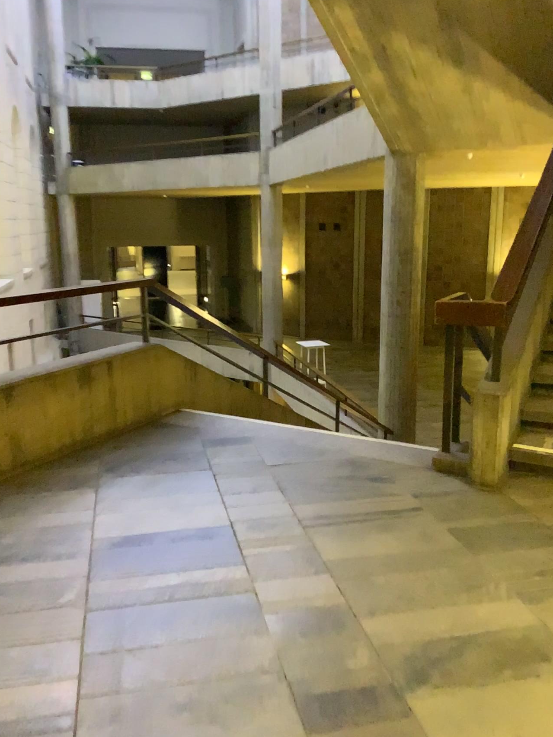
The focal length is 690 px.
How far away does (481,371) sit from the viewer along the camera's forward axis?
382 centimetres

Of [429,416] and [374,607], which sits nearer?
[374,607]

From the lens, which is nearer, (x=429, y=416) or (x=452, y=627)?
(x=452, y=627)

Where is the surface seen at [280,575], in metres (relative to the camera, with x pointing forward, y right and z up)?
(2.62, 0.01, -0.78)

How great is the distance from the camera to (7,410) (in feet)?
11.9

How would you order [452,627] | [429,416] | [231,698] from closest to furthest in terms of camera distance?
[231,698] → [452,627] → [429,416]

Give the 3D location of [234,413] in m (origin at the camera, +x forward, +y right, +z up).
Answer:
(4.75, -0.29, -0.31)

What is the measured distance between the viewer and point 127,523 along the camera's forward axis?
306cm

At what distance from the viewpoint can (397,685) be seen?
201cm

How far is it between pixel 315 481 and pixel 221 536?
769 millimetres

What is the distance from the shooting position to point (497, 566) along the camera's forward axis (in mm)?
2692

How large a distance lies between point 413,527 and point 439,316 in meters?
1.13

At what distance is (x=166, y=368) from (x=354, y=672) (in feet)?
9.96

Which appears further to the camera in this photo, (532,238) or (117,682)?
(532,238)

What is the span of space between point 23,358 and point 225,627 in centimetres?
211

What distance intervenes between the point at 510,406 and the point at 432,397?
78cm

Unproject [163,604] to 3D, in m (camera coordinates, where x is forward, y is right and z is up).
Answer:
(2.42, -0.40, -0.83)

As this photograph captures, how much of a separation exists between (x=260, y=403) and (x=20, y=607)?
2735 millimetres

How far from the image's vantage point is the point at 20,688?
199 cm

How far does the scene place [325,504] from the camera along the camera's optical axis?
129 inches

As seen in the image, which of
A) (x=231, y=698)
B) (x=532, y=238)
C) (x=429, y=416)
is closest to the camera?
(x=231, y=698)

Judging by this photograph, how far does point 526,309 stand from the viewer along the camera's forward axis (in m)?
3.48

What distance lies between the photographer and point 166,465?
149 inches
